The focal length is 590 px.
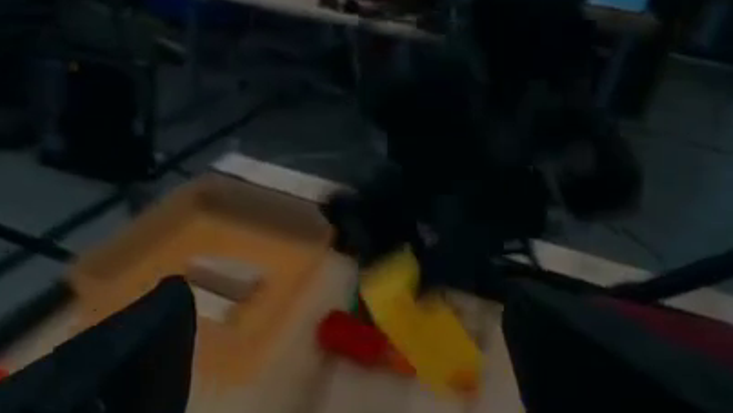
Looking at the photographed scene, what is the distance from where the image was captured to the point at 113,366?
67mm

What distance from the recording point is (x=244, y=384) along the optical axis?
50.7 centimetres

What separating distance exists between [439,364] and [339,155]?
9.357 ft

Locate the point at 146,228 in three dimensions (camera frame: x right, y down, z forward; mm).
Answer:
(-238, 24, 615)

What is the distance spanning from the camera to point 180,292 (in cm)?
9.4

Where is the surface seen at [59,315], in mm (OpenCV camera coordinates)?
(-294, 105, 533)

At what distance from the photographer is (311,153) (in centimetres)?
308.5

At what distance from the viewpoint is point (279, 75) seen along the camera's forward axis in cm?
392.3

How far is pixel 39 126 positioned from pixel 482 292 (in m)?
2.49

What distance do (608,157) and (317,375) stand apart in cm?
34.9

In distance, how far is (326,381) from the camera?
533 millimetres

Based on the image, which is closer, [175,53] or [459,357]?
[459,357]

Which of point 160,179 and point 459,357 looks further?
point 160,179

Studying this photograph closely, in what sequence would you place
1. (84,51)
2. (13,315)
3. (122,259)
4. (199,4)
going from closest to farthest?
(13,315), (122,259), (84,51), (199,4)

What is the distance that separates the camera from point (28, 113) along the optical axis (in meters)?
2.57

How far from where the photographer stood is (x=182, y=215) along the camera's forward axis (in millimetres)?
684

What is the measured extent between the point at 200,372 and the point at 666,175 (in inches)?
145.78

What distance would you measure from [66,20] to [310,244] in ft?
10.93

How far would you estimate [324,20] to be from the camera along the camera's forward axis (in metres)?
2.60

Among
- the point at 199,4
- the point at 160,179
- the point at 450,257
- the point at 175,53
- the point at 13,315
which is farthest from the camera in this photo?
the point at 175,53

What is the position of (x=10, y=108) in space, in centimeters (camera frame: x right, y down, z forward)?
(-165.6, -45.7, 256.4)

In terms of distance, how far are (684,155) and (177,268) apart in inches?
163.75

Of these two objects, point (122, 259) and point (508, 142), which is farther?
point (122, 259)
